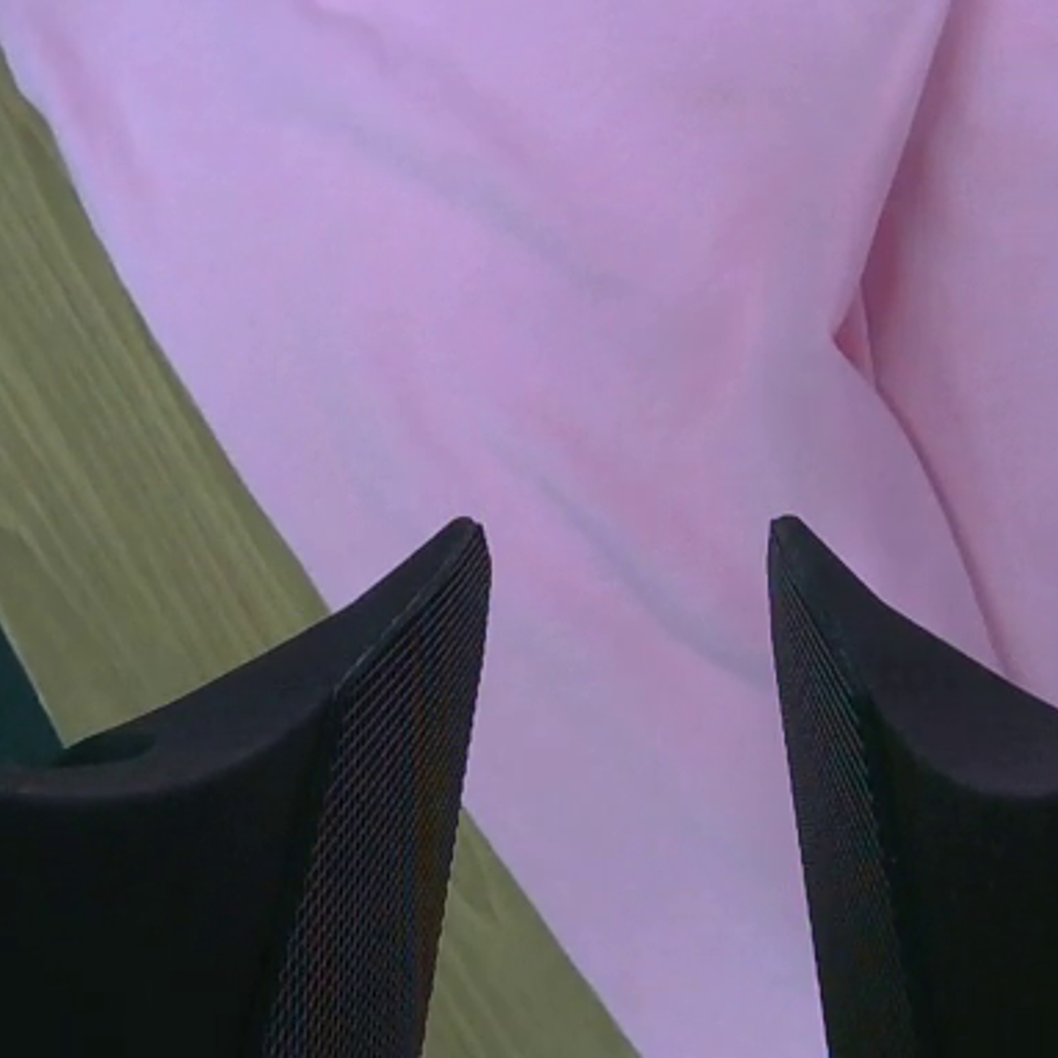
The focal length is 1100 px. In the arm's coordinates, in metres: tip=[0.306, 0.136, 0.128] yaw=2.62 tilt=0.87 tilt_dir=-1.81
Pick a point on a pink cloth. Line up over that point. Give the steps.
Pink cloth: at (979, 153)
Spot straight below the gripper: (795, 463)
Offset right in the image ≈ 0.041 m
Offset up in the image ≈ 0.066 m
Image right, in the arm's axes = (cos(yaw), sin(yaw)) = (cos(2.62), sin(2.62)) = (-0.867, 0.498)
Image up, in the arm's axes = (-sin(yaw), cos(yaw)) = (-0.498, -0.867)
Move = offset right · image right + offset up · image up = 0.041 · (-0.867, 0.498) + 0.066 · (-0.498, -0.867) = (-0.068, -0.037) m
Goal = tip + move = (0.306, 0.136) + (-0.068, -0.037) = (0.238, 0.099) m
Distance to move = √((-0.068)² + (-0.037)²) = 0.077 m
Lined up already (within 0.02 m)? 0.077 ≥ 0.02, so no
